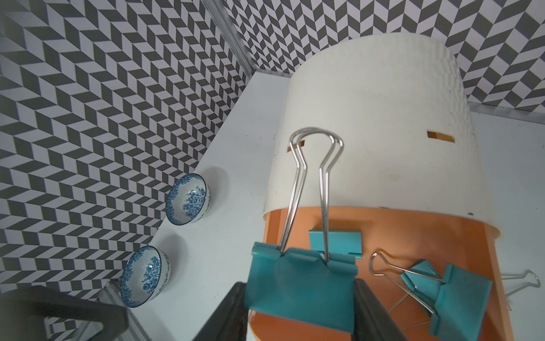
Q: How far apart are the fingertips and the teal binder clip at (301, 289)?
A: 18 millimetres
